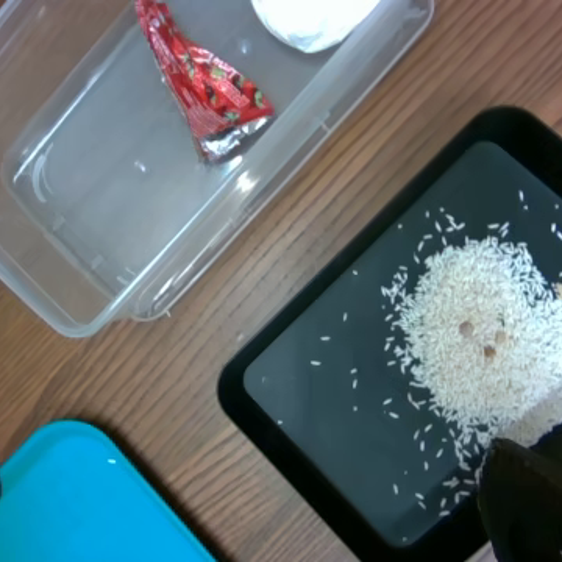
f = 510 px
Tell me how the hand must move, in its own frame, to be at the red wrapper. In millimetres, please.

Left by 7 millimeters, up by 31 millimeters and forward by 307 millimeters

